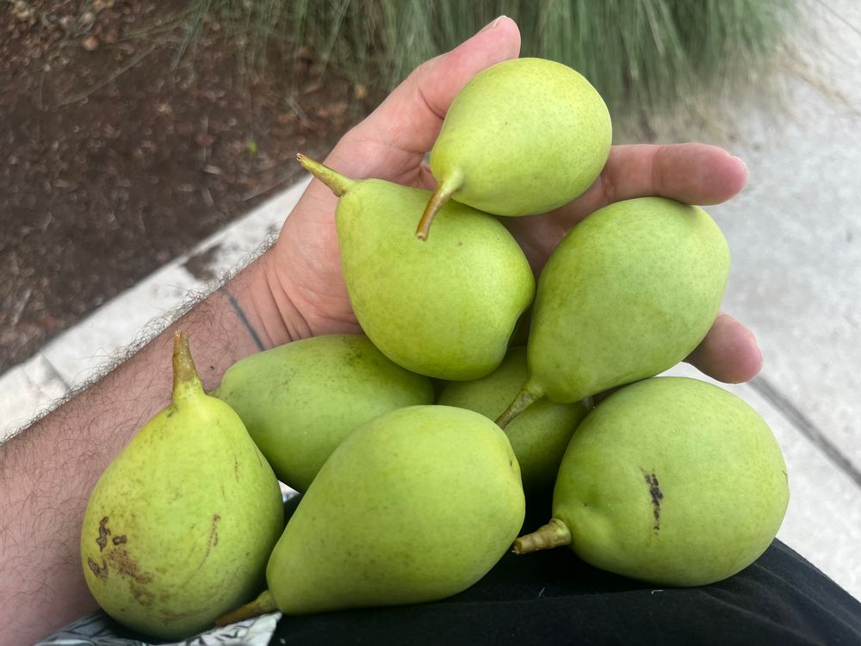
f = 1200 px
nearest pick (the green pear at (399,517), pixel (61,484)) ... green pear at (399,517)
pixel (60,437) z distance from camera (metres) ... 0.45
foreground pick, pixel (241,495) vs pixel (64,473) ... pixel (241,495)
